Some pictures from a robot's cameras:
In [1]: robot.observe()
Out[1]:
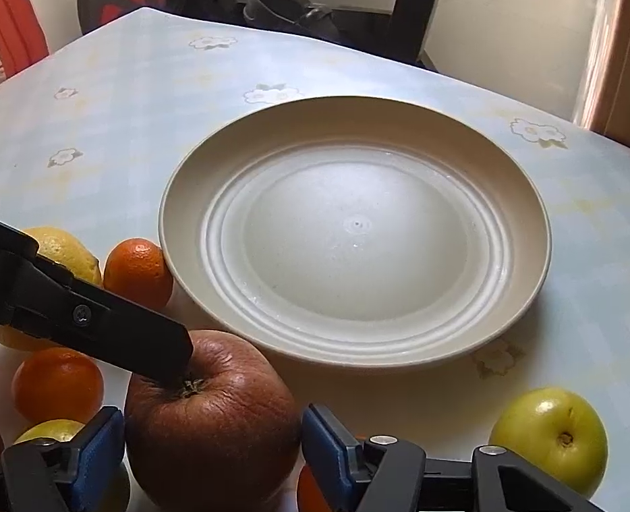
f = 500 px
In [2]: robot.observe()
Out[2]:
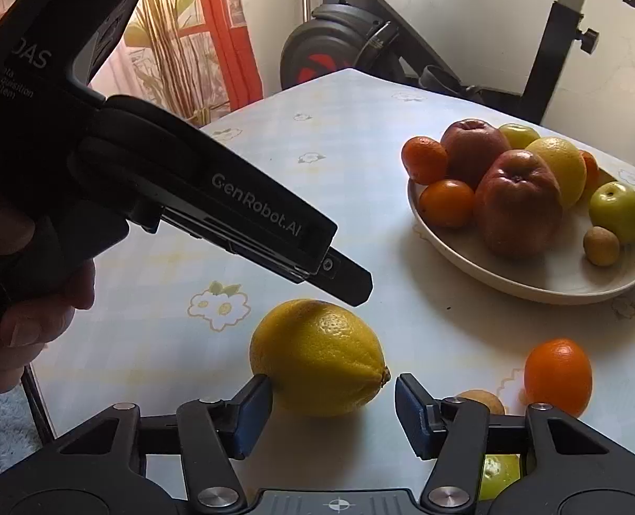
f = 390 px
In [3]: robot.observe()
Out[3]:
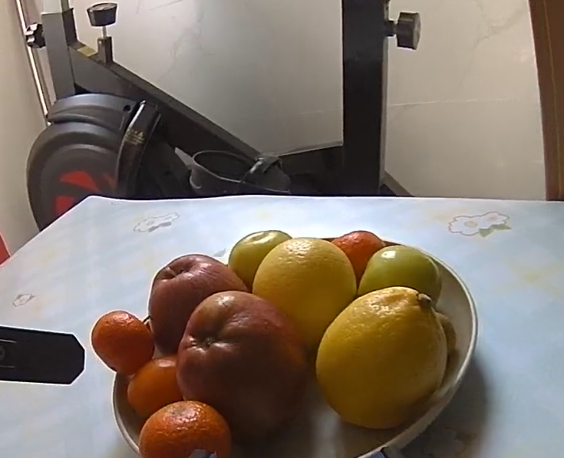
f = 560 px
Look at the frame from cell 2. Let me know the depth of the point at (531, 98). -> 699 millimeters
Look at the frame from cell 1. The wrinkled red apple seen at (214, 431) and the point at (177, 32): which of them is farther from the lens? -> The point at (177, 32)
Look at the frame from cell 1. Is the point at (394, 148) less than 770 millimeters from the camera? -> Yes
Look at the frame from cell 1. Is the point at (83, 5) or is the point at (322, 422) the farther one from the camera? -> The point at (83, 5)
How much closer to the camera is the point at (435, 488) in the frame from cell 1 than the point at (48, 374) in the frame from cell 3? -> 94 millimeters
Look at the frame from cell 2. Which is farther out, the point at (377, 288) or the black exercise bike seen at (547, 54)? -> The black exercise bike seen at (547, 54)
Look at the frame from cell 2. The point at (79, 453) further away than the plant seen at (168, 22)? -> No
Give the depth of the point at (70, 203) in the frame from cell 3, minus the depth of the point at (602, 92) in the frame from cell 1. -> 837 millimeters
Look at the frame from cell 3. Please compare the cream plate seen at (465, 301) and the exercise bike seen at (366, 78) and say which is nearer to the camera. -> The cream plate
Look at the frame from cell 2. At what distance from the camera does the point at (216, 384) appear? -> 212 millimeters
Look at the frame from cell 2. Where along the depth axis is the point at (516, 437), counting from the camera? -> 79 millimeters
